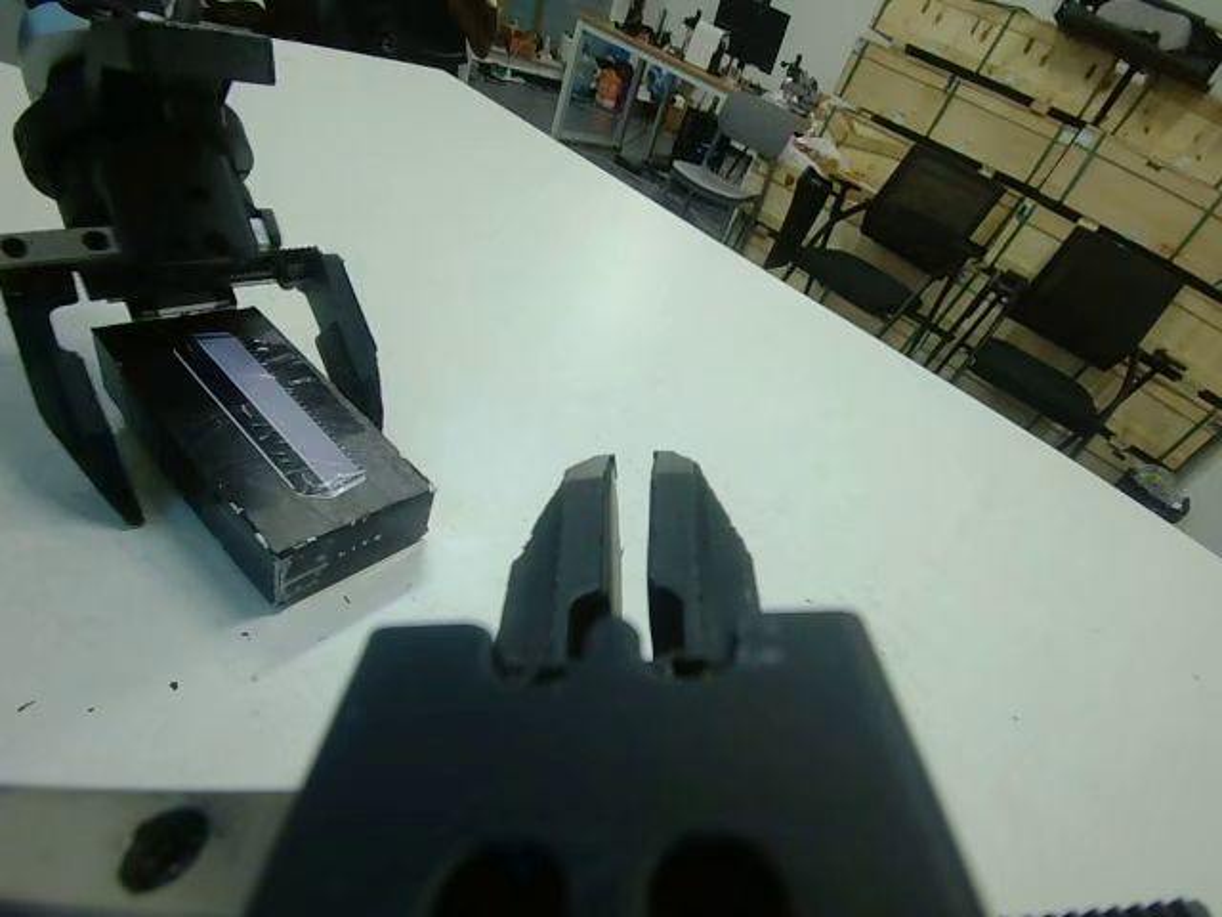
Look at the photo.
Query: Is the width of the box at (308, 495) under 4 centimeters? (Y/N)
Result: N
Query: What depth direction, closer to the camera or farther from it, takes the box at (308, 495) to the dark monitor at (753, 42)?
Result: farther
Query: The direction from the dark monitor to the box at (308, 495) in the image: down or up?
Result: down
